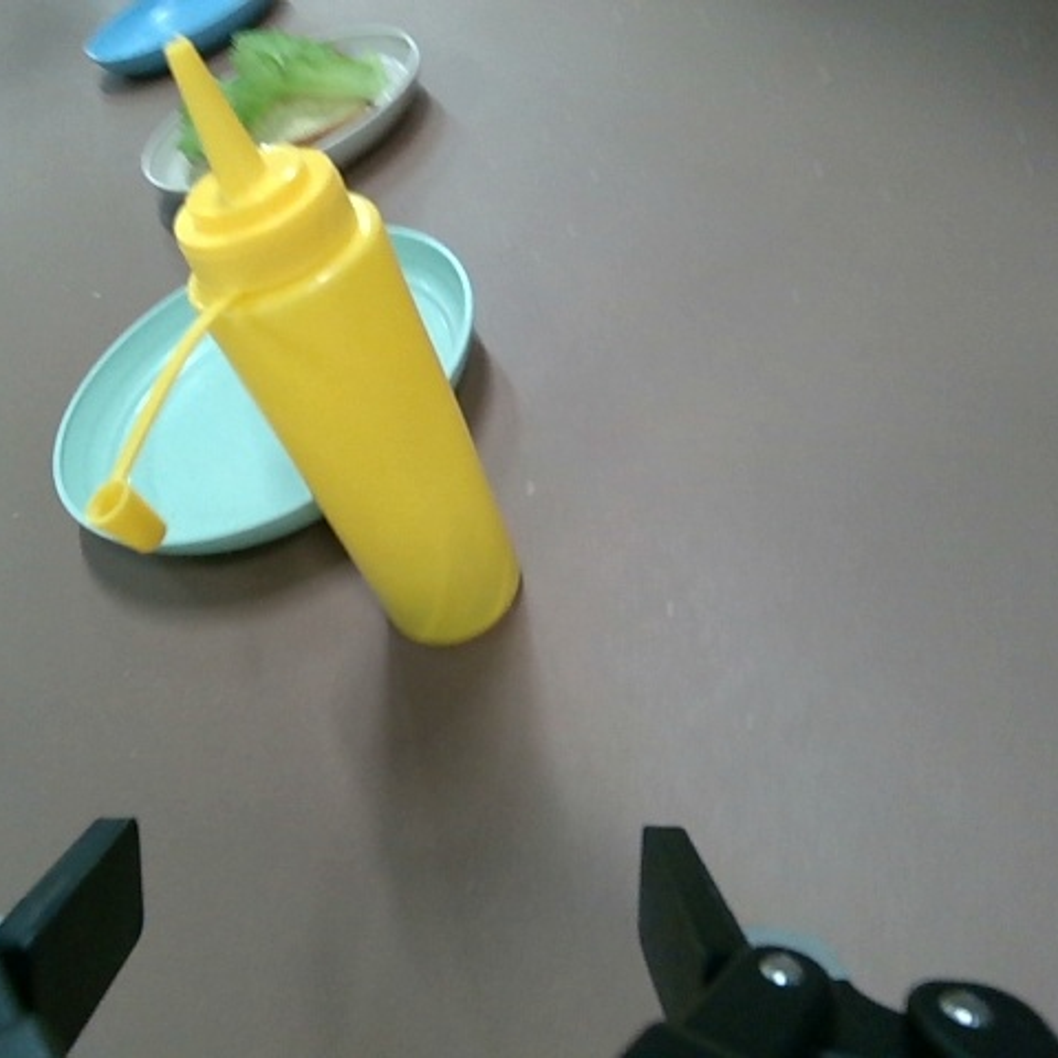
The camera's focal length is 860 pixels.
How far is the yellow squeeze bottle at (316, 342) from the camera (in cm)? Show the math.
Actual span: about 4.4 cm
Endpoints: (245, 387), (406, 288)
Span in the image = sqrt((406 - 245)^2 + (387 - 288)^2) = 189 px
Distance = focal length * actual span / span in the image = 860 * 4.4 / 189 = 20.0 cm
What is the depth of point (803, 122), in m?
0.404
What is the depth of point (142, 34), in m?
0.833
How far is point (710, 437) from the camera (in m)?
0.298
